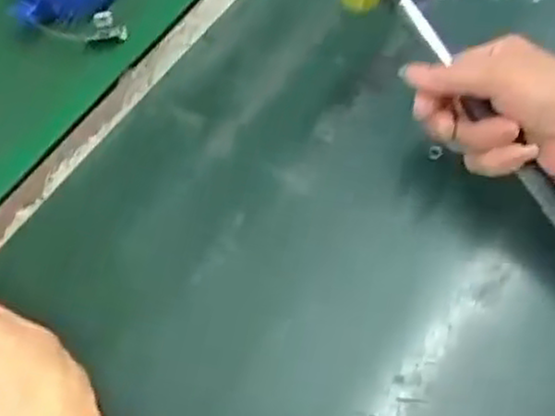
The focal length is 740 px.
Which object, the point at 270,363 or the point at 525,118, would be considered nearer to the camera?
the point at 525,118

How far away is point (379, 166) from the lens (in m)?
0.508

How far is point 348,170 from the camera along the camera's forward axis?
50.9 centimetres

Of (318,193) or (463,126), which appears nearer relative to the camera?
(463,126)

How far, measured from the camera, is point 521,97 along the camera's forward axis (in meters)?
0.413

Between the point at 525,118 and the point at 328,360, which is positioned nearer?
the point at 525,118

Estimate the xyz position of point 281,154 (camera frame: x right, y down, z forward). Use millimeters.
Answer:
(3, -37, 517)

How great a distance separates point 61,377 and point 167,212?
126 mm

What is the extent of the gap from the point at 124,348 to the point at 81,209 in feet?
0.333

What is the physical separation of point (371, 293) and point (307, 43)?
20.2 centimetres

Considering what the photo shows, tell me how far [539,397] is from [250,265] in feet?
0.648

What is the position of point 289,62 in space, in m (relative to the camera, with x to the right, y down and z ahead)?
(0.009, -0.110, 0.557)

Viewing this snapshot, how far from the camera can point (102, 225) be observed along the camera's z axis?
0.491 metres

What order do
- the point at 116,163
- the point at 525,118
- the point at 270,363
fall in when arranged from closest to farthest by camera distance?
the point at 525,118 < the point at 270,363 < the point at 116,163

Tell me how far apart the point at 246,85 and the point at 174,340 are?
201 millimetres

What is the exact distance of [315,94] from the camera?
21.20 inches

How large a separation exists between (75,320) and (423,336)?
0.713ft

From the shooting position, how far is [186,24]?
0.588 meters

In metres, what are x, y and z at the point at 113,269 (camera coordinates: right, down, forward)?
(-0.104, 0.039, 0.474)

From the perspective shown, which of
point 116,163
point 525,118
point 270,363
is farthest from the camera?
point 116,163

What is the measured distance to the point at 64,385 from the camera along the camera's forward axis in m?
0.426

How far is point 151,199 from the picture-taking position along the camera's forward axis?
0.505 meters

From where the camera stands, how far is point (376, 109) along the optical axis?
0.522 m
